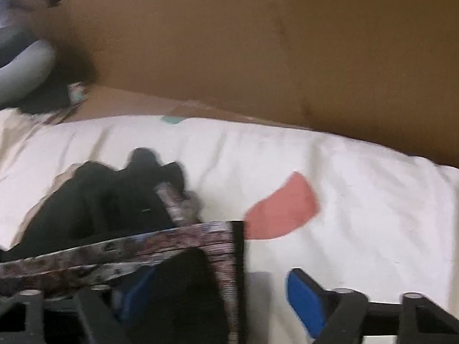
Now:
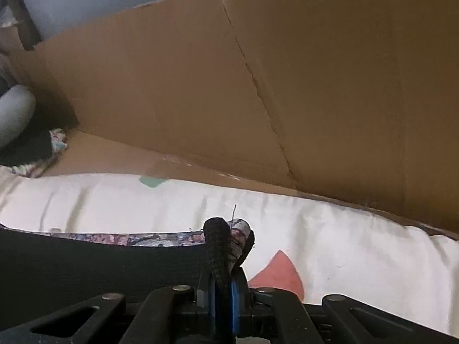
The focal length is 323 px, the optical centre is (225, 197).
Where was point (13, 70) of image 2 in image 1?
[35, 26]
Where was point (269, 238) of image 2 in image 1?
[286, 161]
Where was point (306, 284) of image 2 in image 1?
[320, 199]
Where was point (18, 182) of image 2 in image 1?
[38, 128]
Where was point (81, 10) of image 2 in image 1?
out of view
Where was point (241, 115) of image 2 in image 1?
[262, 53]
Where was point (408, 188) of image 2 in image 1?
[412, 120]
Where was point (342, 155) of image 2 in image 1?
[353, 89]
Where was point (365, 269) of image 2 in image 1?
[374, 187]
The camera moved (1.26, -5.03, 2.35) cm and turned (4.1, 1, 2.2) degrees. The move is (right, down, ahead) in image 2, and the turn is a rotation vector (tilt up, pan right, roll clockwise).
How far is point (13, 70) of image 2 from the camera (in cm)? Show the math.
In image 1: (35, 26)
Lens distortion: too large to triangulate
Estimated depth ≈ 59.2 cm
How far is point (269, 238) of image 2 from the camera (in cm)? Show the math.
In image 1: (286, 161)
Lens distortion: small
With the camera's turn undone = (286, 161) rotated by (-4.1, -1, -2.2) degrees = (279, 182)
Shift in y = 182 - 238 = -56 px
Pixels from centre = 182 - 197 = -15 px
Depth = (focal length × move down - pixels from centre × move ahead) / shift = (323 × (-5.03) - (-15) × 2.35) / (-56) = (-1624.69 - (-35.25)) / (-56) = -1589.44 / (-56) = 28.4 cm
